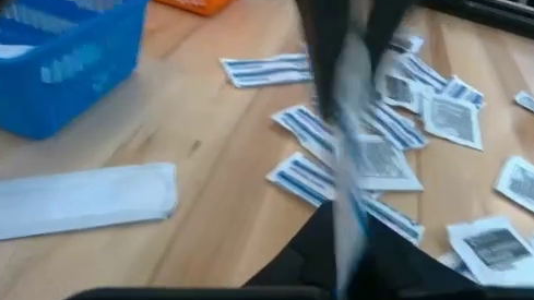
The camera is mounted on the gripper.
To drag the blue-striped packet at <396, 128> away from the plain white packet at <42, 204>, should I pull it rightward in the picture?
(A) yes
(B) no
(A)
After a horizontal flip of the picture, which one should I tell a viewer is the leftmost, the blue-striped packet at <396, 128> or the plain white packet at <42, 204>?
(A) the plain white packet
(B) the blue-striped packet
(B)
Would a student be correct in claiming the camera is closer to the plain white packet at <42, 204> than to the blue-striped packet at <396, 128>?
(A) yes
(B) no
(A)
